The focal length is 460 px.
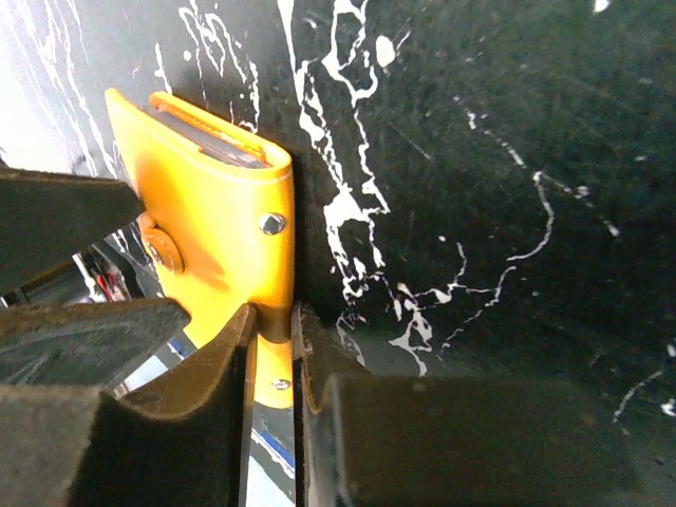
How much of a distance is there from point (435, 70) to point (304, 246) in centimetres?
6.7

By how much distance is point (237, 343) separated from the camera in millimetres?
102

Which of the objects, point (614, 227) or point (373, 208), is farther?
point (373, 208)

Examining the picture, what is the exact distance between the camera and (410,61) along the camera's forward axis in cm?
8.1

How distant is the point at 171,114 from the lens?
14.1 cm

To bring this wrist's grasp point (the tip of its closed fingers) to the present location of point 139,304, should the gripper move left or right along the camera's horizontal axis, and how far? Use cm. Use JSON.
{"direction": "left", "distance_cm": 3.3}

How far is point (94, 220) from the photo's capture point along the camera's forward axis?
15.6 cm

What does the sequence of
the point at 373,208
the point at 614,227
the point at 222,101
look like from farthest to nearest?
1. the point at 222,101
2. the point at 373,208
3. the point at 614,227

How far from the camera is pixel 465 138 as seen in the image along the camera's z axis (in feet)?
0.26

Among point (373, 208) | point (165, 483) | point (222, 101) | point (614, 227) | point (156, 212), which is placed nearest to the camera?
point (165, 483)

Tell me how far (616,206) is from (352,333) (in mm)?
83

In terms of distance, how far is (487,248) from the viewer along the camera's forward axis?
0.09 metres

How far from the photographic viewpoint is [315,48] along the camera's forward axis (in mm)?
94

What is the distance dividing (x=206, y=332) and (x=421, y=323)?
0.10 m

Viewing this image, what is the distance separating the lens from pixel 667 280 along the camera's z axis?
6.9 cm

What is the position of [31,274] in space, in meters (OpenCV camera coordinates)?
(-0.111, 0.007, 0.155)

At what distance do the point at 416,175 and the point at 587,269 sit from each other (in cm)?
3.4

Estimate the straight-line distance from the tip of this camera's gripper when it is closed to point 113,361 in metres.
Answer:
0.05

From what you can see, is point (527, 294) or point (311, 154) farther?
point (311, 154)

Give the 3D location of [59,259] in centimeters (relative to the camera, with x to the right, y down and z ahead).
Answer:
(-10.1, 0.2, 15.7)

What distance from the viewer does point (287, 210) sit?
0.401 ft

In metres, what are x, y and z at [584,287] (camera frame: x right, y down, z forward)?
(0.040, 0.006, 0.078)

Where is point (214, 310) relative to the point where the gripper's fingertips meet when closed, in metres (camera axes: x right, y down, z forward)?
(-0.023, 0.001, 0.012)

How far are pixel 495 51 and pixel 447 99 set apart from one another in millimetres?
11

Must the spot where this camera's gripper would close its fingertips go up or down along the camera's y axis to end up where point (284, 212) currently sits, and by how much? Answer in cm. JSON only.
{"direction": "up", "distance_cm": 3.0}

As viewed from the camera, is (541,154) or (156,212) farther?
(156,212)
